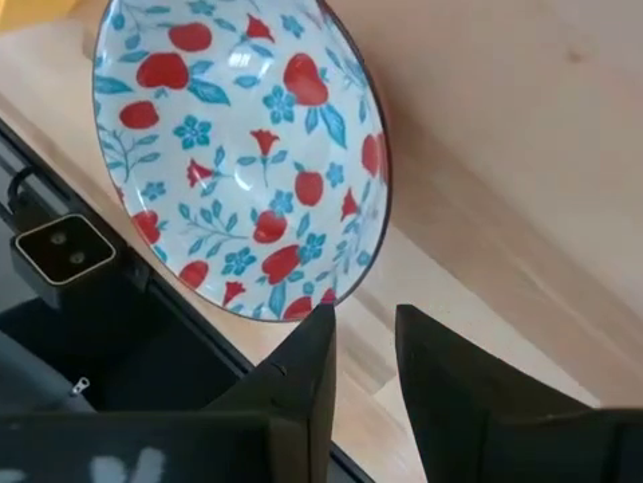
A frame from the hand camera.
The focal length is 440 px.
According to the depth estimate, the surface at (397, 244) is 185 millimetres from the camera.
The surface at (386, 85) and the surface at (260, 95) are 53 millimetres apart.
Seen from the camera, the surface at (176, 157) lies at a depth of 187 millimetres.
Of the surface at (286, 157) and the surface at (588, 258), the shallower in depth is the surface at (588, 258).
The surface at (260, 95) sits 180 millimetres from the camera.
